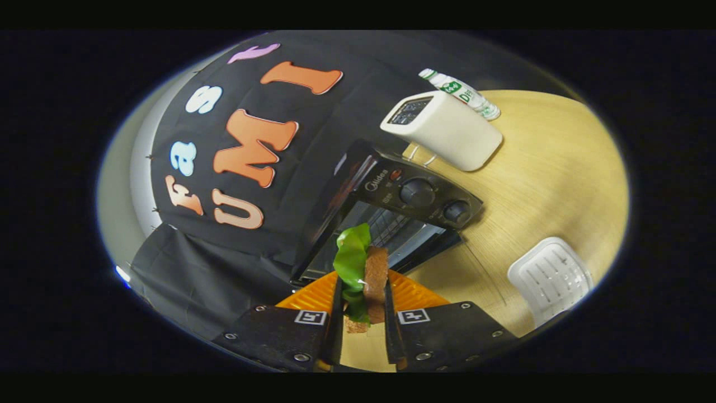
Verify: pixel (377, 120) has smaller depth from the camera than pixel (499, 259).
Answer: no
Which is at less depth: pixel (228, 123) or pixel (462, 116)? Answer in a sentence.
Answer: Pixel (462, 116) is closer to the camera.
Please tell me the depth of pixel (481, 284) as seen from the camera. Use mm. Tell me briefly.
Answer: Estimated at 171 millimeters.
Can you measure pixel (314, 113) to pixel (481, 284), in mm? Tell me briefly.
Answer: Somewhere around 736 millimeters.
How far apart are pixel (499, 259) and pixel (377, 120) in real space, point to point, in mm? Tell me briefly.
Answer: Around 645 millimeters, point to point.
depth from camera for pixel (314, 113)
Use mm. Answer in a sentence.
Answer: It's 582 millimeters away.
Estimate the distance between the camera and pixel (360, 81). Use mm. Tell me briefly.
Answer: Estimated at 520 millimeters.
